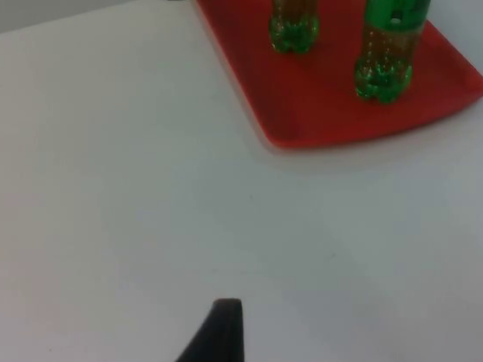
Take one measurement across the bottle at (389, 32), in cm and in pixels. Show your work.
Real size ≈ 5.4 cm
Edge pixels: (364, 26), (418, 39)
Size in the image = sqrt((418 - 364)^2 + (39 - 26)^2) = 56 px
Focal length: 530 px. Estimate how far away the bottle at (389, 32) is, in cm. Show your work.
Depth = focal length * real size / size in the image = 530 * 5.4 / 56 = 51.1 cm
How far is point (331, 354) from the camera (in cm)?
40.5
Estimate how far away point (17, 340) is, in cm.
41.4
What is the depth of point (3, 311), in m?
0.430
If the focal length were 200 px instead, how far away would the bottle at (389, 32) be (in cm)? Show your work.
Depth = focal length * real size / size in the image = 200 * 5.4 / 56 = 19.3 cm
